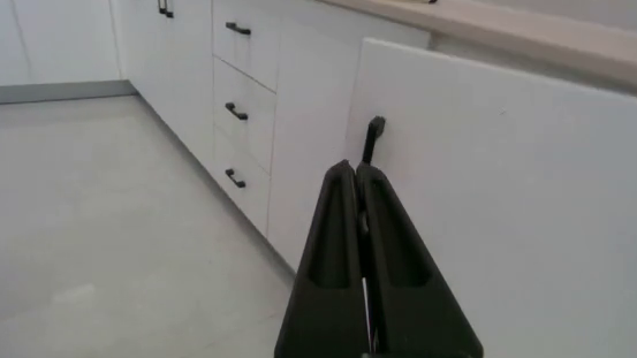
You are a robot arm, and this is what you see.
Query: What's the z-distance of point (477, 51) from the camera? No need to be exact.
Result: Maybe 18 inches.
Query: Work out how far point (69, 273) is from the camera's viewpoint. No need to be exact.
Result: Approximately 41 inches.
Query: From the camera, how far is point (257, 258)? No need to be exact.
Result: It's 44 inches away.
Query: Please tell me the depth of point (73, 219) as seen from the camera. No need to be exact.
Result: 48 inches.
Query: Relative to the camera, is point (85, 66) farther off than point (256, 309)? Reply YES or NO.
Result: YES
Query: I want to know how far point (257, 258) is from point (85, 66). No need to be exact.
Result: Just about 56 inches.
